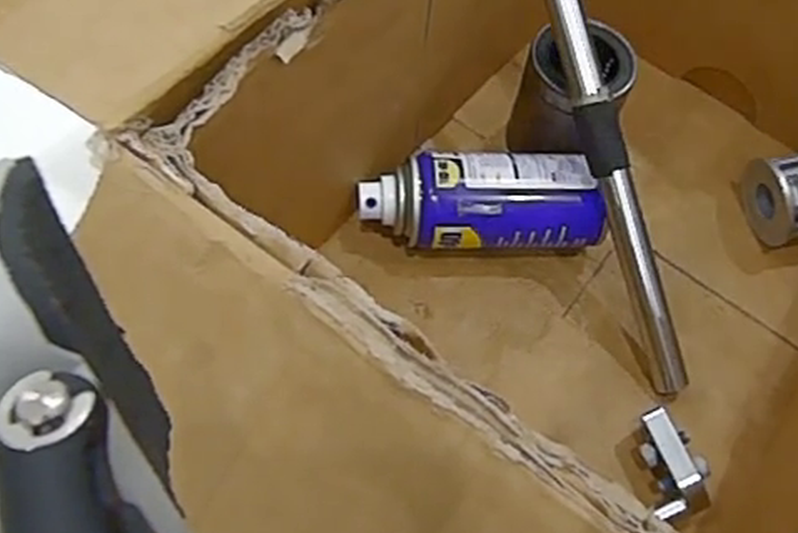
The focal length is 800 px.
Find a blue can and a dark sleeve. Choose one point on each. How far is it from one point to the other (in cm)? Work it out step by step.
Blue can: at (488, 199), depth ≈ 35.1 cm
Dark sleeve: at (555, 94), depth ≈ 36.2 cm
Gap across the image ≈ 5.6 cm
Depth gap = 36.2 - 35.1 = 1.1 cm
Total distance = √(gap across the image² + depth gap²) = √(5.6² + 1.1²) = 5.7 cm
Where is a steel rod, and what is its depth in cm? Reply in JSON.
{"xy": [601, 139], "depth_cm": 35.2}
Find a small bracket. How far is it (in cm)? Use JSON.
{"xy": [668, 461], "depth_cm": 32.4}
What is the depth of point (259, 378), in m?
0.197
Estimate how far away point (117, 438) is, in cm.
8.2
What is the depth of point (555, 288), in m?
0.384
